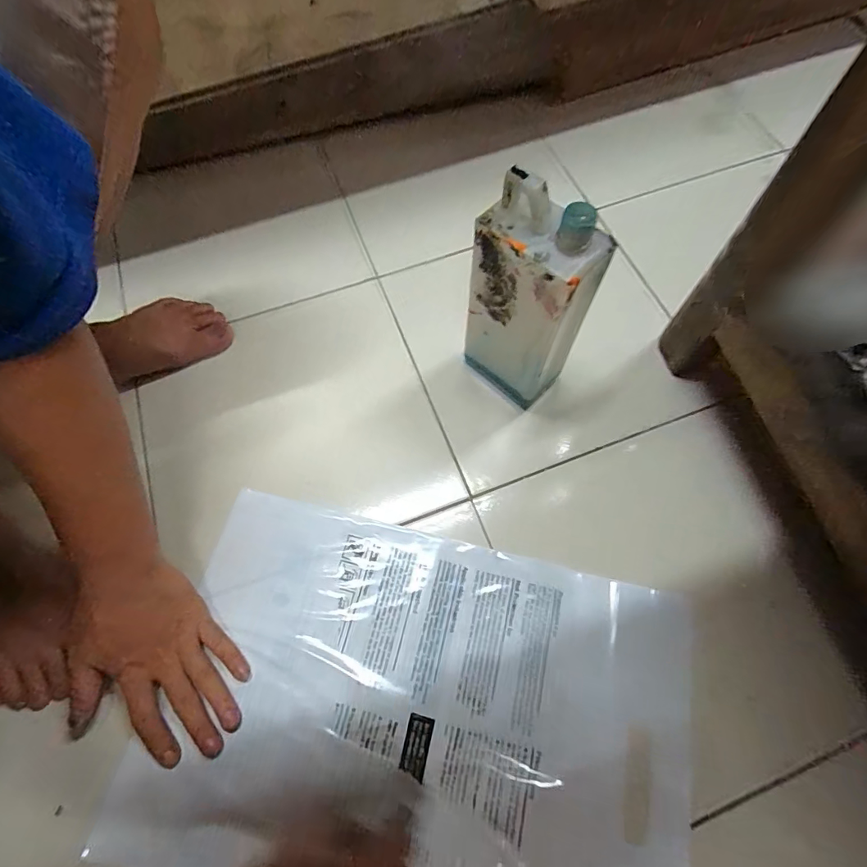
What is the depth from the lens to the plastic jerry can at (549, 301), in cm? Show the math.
Edges: (589, 204), (504, 394)
Actual span parallel to the image plane ≈ 18.9 cm
Span in the image = √((589 − 504)² + (394 − 204)²) = 208 px
Focal length ≈ 460 px
Distance = focal length × actual span ÷ span in the image = 460 × 18.9 ÷ 208 = 41.8 cm
